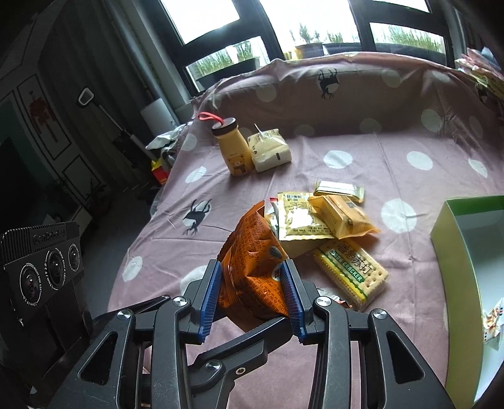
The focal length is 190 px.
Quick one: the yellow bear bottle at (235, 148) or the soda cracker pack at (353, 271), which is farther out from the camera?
the yellow bear bottle
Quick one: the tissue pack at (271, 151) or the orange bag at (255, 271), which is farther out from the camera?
the tissue pack
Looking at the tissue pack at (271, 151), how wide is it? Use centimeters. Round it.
8 centimeters
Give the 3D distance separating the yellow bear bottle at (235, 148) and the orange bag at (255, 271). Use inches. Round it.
15 inches
